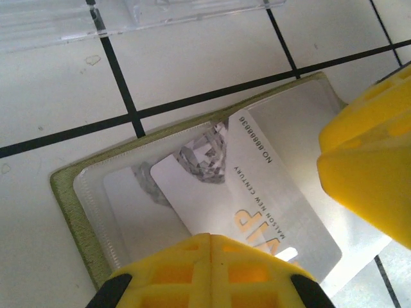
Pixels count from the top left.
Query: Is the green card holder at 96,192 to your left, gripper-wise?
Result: yep
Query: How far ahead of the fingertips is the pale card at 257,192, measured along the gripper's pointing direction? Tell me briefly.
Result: 0.025 metres more.
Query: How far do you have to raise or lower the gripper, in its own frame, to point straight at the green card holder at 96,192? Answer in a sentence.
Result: The green card holder at 96,192 is 0.014 metres up.
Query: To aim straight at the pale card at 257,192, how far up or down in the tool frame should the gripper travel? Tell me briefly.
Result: 0.007 metres up in the tool frame.
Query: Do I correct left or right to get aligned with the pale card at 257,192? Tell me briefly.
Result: The pale card at 257,192? right.
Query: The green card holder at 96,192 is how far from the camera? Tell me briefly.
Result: Roughly 0.102 metres.
